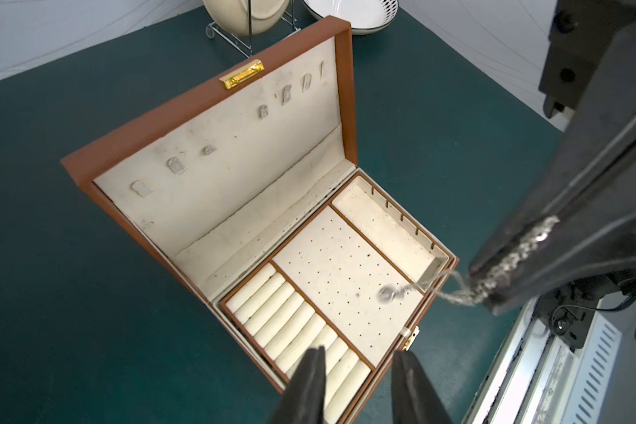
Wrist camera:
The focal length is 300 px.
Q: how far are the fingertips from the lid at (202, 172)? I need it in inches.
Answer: 8.1in.
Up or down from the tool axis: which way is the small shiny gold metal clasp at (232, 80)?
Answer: Up.
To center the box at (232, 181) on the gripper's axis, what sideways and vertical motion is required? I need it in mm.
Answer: 116mm left / 25mm down.
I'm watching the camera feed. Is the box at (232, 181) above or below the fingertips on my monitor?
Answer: Above.
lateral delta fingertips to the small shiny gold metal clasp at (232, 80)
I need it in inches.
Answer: 3.5in left.
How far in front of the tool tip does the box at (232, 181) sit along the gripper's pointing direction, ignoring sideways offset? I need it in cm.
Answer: 18.6cm.
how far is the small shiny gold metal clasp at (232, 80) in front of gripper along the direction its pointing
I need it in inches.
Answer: 6.2in.
